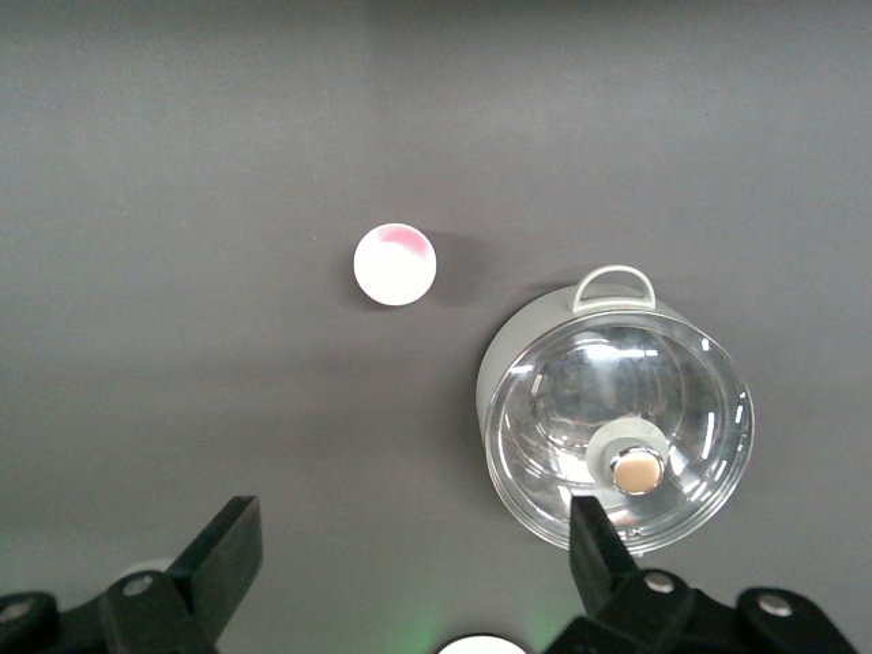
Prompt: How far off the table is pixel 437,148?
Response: around 0.0 cm

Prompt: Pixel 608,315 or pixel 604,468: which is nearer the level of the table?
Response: pixel 608,315

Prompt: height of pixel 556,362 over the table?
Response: around 2.9 cm

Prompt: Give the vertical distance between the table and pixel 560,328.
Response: around 12.3 cm

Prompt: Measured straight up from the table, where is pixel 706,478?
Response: around 10.5 cm

